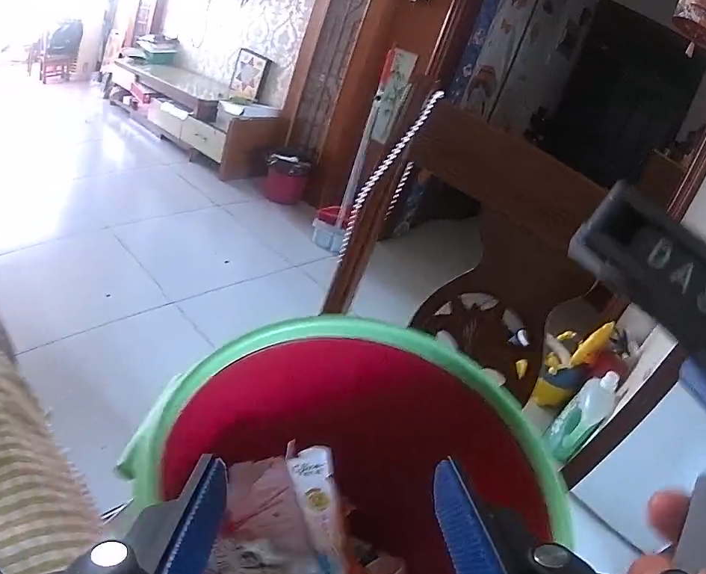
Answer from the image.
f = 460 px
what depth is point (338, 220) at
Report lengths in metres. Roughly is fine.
The depth is 2.1 m.
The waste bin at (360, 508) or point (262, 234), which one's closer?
The waste bin at (360, 508) is nearer the lens.
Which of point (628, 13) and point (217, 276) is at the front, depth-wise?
The closer one is point (217, 276).
